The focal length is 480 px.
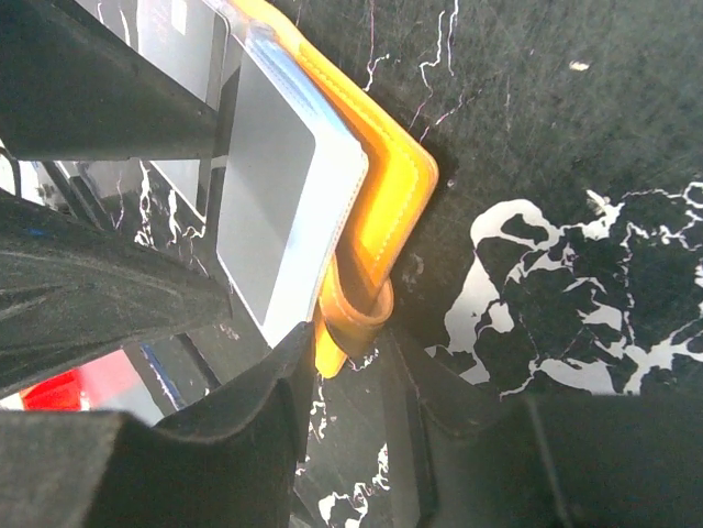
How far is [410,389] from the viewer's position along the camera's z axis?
8.7 cm

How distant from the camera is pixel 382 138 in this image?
11.9 cm

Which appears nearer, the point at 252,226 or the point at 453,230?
the point at 453,230

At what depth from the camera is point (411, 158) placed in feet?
0.376

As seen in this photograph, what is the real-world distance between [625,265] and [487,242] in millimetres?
31

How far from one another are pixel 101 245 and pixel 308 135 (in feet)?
0.189

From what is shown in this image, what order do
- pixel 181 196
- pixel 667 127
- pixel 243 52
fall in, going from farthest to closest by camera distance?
pixel 181 196, pixel 243 52, pixel 667 127

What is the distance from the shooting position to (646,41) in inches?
3.13

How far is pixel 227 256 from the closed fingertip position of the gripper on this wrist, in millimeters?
64

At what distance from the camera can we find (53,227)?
96mm

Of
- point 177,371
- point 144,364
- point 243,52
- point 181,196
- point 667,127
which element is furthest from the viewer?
point 144,364

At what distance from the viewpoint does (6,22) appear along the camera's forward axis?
0.134 m

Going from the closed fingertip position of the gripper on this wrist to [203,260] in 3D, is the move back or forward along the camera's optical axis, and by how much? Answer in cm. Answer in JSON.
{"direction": "forward", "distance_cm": 9.7}

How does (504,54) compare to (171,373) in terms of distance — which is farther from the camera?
(171,373)

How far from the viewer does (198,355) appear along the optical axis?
1.038 ft

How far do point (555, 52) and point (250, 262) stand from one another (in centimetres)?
11.6

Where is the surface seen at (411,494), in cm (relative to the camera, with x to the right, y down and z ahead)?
(1.0, 3.7, 7.5)

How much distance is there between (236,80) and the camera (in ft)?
0.496

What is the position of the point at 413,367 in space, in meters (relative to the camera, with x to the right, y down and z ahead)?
(0.013, 0.021, 0.098)

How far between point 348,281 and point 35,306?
7.7cm

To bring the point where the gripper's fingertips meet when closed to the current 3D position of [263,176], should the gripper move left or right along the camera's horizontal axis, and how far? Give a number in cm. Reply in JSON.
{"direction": "left", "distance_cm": 2.6}

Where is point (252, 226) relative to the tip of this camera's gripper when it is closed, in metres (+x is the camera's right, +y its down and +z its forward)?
(-0.033, -0.034, 0.015)

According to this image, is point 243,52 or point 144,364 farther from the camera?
point 144,364

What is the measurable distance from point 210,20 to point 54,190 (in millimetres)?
363

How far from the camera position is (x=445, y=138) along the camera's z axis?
0.115 m

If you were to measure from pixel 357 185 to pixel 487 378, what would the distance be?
6.3 cm

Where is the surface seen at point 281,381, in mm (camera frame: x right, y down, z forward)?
(-14, 23, 92)
